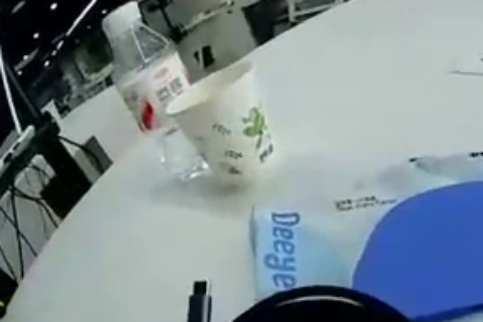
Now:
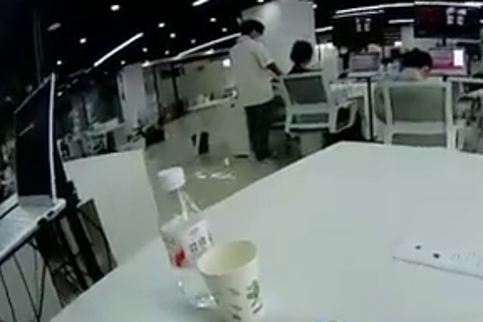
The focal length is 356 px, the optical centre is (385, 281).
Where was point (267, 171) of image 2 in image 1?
hidden
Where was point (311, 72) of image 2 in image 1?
out of view
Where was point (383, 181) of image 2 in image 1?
[414, 16]
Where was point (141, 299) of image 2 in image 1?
[124, 198]
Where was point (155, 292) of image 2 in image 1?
[140, 185]
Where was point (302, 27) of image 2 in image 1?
out of view
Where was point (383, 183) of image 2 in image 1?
[415, 17]
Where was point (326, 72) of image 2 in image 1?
out of view
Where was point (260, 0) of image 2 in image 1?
out of view
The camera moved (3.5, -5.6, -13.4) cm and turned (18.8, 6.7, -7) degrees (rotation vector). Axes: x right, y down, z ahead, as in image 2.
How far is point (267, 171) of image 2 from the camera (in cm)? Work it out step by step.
In image 1: hidden, so can't triangulate
Depth ≈ 327.9 cm
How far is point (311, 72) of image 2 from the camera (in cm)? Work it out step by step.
In image 1: out of view, so can't triangulate
Depth ≈ 239.6 cm
